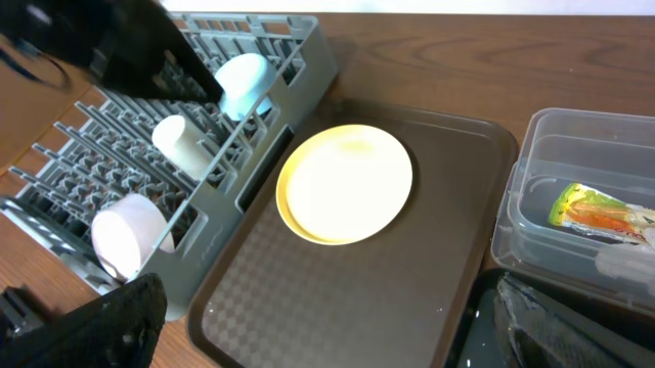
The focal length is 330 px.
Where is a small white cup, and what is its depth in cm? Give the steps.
Location: (128, 226)
Endpoints: (99, 260), (154, 205)
Apparent size = √((154 - 99)² + (260 - 205)²) = 78 px
True size ≈ 9.8 cm
Distance = focal length · true size / apparent size = 330 · 9.8 / 78 = 41.5 cm
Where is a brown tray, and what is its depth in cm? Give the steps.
Location: (303, 305)
Endpoints: (251, 206), (471, 285)
Apparent size = √((471 - 251)² + (285 - 206)²) = 234 px
True size ≈ 30.1 cm
Distance = focal length · true size / apparent size = 330 · 30.1 / 234 = 42.4 cm
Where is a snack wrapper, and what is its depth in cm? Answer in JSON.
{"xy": [587, 211], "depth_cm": 32.5}
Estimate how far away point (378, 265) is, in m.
0.387
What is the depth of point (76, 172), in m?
0.610
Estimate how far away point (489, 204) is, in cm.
38.3
